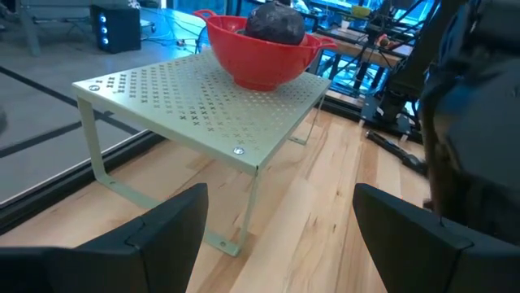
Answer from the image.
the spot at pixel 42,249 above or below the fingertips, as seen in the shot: below
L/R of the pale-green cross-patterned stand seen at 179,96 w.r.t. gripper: left
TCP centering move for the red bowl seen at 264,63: left by 0.8 cm; up by 4.4 cm
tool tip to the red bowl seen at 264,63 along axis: 21.4 cm
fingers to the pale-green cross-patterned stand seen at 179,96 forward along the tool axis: 19.7 cm
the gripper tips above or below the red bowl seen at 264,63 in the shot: below
